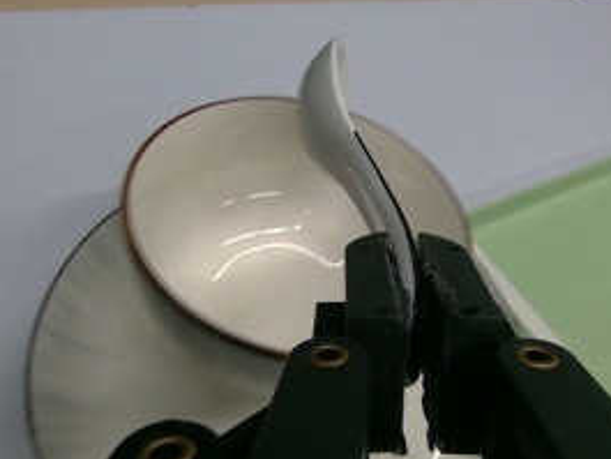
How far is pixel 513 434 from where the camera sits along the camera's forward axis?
62 mm

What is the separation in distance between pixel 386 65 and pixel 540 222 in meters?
0.166

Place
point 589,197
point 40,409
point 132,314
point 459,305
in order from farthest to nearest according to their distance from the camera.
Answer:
point 589,197 → point 132,314 → point 40,409 → point 459,305

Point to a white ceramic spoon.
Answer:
(344,111)

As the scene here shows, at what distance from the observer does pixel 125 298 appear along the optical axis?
19.4cm

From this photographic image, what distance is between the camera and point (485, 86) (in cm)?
39.2

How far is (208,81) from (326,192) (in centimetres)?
13.9

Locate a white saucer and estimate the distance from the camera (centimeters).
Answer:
[81, 354], 17.4 centimeters

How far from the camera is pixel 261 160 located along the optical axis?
7.99 inches

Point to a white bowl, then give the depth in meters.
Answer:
[215,238], 0.205 meters

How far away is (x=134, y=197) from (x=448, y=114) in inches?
10.23

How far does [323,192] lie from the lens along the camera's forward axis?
8.51 inches

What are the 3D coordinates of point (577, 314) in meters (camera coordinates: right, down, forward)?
(0.146, 0.046, 0.253)

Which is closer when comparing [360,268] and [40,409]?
[360,268]

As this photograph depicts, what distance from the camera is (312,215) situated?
0.221 meters

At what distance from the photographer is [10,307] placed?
198 mm

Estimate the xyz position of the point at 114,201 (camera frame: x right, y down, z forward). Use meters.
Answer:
(-0.087, -0.013, 0.239)

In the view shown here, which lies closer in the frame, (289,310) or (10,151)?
(289,310)

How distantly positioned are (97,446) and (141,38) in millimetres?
253

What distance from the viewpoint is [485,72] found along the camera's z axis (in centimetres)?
40.7
